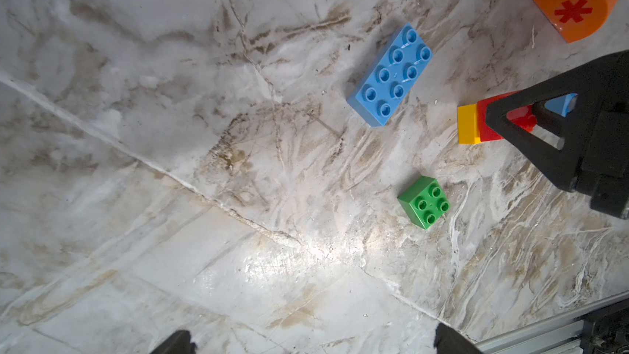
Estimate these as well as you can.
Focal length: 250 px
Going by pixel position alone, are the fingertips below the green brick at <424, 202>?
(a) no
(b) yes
(b)
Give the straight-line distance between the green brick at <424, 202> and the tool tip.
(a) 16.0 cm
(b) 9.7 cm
(a)
